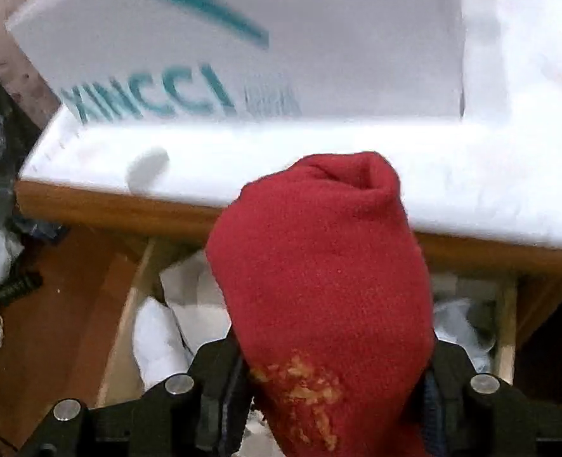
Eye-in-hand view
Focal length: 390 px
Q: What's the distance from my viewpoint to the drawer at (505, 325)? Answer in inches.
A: About 10.2 inches
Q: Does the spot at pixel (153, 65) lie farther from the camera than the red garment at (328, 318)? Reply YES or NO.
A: YES
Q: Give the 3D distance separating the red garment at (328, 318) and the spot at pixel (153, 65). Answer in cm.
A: About 18.6 centimeters
